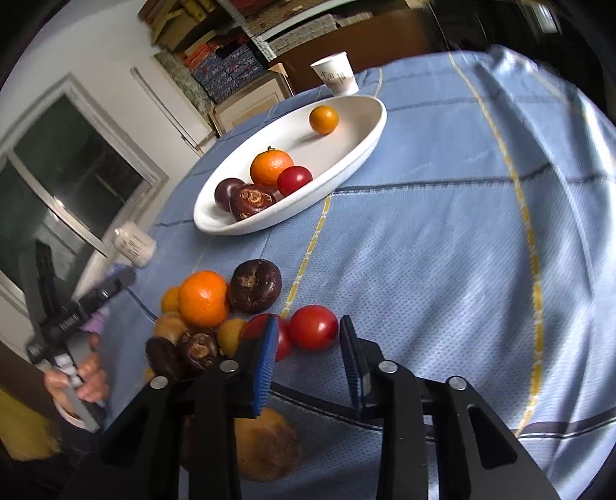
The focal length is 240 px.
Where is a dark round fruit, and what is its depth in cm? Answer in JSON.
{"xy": [255, 285], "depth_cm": 16.3}
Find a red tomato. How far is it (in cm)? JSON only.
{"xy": [314, 327], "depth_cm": 12.1}
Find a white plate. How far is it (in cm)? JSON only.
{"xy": [362, 154], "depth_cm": 16.9}
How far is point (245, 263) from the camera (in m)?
0.176
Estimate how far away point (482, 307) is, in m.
0.098
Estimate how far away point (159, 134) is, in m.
1.125
